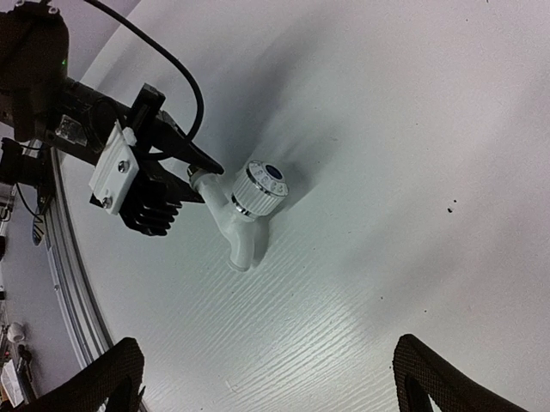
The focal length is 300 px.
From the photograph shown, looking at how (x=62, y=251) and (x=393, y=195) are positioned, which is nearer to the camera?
(x=393, y=195)

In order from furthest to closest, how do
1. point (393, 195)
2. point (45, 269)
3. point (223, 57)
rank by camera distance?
point (45, 269)
point (223, 57)
point (393, 195)

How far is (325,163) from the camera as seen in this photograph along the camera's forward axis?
24.6cm

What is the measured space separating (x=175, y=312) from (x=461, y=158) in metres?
0.306

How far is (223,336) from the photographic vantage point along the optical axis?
0.260m

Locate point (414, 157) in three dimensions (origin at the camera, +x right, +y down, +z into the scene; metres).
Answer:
(0.114, -0.039, 0.211)

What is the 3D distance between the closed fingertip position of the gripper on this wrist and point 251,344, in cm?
16.9

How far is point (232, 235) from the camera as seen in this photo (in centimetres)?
24.4

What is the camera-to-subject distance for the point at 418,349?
78 millimetres

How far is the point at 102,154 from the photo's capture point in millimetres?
173

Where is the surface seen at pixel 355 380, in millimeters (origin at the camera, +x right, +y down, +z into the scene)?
(68, 136, 198)

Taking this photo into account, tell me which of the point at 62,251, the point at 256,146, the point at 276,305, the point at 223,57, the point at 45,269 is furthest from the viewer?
the point at 45,269

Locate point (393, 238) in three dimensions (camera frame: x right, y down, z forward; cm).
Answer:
(9.3, 2.3, 20.9)

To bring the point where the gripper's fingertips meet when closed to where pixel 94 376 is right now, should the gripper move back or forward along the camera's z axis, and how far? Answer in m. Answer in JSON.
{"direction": "back", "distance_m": 0.030}

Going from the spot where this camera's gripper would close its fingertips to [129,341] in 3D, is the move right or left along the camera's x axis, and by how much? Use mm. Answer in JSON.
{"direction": "left", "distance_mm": 51}

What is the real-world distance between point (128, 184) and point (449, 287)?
8.74 inches

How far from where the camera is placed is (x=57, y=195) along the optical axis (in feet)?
1.585

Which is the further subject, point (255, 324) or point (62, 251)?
point (62, 251)

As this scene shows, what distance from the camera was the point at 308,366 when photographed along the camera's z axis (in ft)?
0.716

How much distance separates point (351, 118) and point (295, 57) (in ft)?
0.326

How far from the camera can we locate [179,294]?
294mm

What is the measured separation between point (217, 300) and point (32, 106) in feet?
0.741

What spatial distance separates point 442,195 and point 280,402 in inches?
8.59

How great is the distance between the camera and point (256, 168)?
0.229 metres

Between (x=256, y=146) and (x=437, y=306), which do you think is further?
(x=256, y=146)

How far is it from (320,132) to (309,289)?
0.135 meters

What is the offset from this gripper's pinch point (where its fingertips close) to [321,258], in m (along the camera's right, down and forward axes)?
(0.040, -0.010, 0.138)
